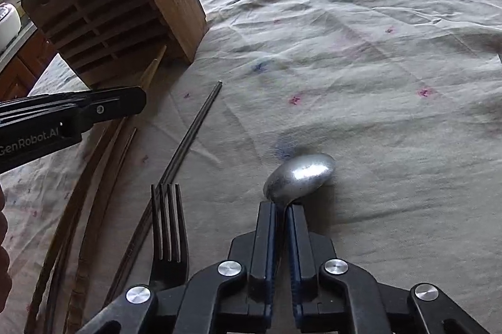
What is the maximum extent of the metal spoon at column 296, row 178?

Roughly 0.036 m.

Checking: how far is the metal spoon at column 296, row 178 from my camera right now?

That's 0.129 m.

